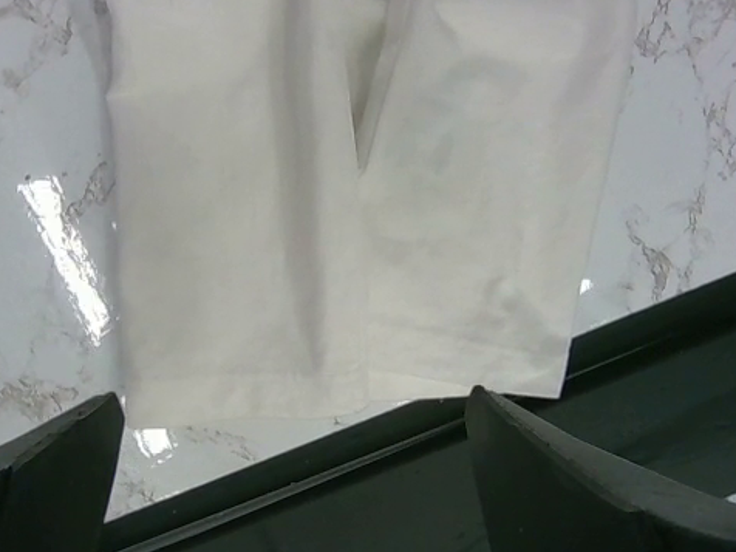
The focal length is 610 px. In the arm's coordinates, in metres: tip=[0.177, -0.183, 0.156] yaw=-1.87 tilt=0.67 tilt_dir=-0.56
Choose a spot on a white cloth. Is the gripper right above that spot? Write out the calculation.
White cloth: pixel (362, 144)
Spot straight below the gripper: (232, 299)
Offset right in the picture ≈ 0.062 m
Offset up in the picture ≈ 0.070 m
Picture right, in the arm's axes = (cos(yaw), sin(yaw)) = (cos(-1.87), sin(-1.87)) = (-0.295, -0.956)
Picture up, in the arm's axes = (-sin(yaw), cos(yaw)) = (0.956, -0.295)
Move = offset right × picture right + offset up × picture up = 0.062 × (-0.295, -0.956) + 0.070 × (0.956, -0.295) = (0.049, -0.080) m
New position = tip + move = (0.177, -0.183) + (0.049, -0.080) = (0.226, -0.263) m
Length of the move = √(0.049² + (-0.080)²) = 0.094 m
Lined up (within 0.02 m)? 0.094 ≥ 0.02, so no
